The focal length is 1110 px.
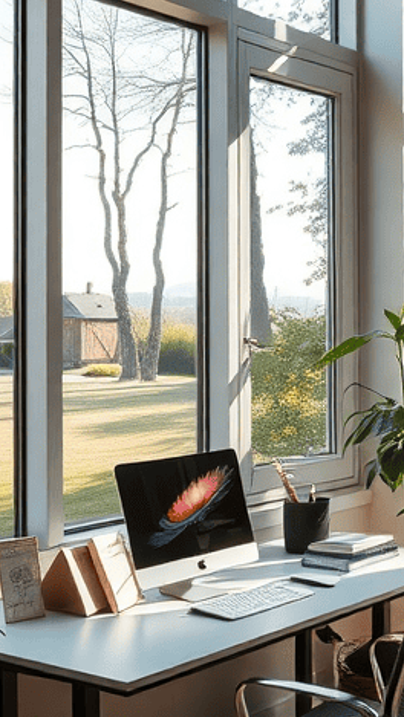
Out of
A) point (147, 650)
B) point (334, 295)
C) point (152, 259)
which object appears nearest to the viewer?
point (147, 650)

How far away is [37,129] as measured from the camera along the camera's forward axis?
3113 millimetres

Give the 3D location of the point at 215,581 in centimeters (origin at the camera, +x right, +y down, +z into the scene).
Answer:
(4, 63, 315)

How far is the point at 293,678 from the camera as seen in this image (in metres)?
3.94

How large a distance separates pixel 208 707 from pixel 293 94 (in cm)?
222

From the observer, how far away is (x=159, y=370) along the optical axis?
3.60 m

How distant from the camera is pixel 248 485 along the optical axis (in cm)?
381

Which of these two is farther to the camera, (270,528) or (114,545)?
(270,528)

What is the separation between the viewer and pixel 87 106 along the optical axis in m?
3.32

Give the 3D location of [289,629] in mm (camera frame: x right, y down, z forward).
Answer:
(210, 642, 2641)

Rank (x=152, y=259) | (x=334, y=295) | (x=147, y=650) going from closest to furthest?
(x=147, y=650) → (x=152, y=259) → (x=334, y=295)

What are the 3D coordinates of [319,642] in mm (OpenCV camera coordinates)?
(445, 1078, 4210)

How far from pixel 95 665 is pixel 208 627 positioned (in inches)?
15.6

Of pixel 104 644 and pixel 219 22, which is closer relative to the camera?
pixel 104 644

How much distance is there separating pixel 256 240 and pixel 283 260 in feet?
0.63

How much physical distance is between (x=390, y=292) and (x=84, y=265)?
1.51 metres

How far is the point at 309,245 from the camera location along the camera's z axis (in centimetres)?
424

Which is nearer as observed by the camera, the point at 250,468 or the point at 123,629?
the point at 123,629

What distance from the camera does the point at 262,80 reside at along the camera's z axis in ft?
13.1

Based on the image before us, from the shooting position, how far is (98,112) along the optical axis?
3355 mm

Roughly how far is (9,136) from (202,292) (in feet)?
3.07

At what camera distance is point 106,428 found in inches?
134

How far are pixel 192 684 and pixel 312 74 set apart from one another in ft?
7.39
